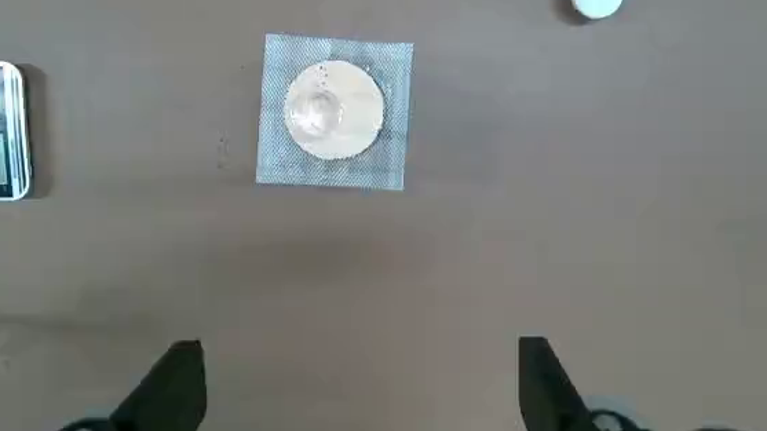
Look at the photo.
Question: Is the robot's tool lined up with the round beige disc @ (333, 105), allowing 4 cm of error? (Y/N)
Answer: N

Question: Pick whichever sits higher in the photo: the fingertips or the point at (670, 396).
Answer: the fingertips

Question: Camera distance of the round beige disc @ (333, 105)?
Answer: 44.4 cm

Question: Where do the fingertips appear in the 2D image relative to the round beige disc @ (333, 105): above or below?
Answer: below

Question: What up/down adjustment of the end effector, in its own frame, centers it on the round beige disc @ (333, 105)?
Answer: up: 6.2 cm

